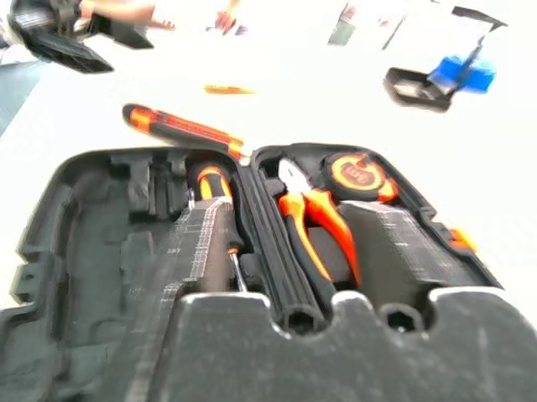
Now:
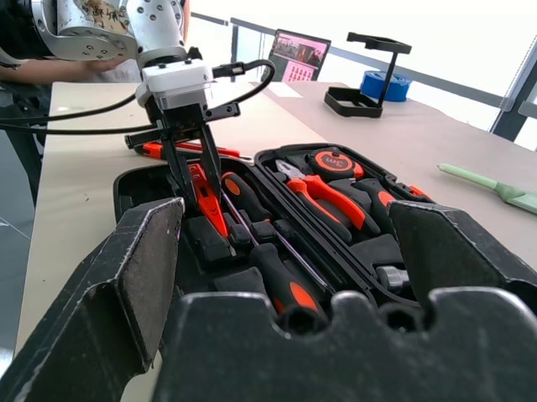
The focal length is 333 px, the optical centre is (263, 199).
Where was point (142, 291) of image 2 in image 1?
on the gripper
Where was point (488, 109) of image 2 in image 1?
out of view
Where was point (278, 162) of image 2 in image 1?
[282, 163]
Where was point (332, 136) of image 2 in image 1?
[375, 131]
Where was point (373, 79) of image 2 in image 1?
[450, 63]
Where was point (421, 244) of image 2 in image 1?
on the gripper
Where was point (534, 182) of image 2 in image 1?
out of view
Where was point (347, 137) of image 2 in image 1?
[394, 136]
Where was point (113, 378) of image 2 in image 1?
on the gripper
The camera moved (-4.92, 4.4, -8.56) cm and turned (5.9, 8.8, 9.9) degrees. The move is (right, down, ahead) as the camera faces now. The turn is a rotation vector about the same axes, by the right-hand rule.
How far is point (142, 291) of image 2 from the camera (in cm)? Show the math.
Same point in image 1: it moves with the camera, so can't triangulate
Depth ≈ 6.6 cm
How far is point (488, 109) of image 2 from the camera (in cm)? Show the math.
Same point in image 1: out of view, so can't triangulate
Depth ≈ 81.9 cm
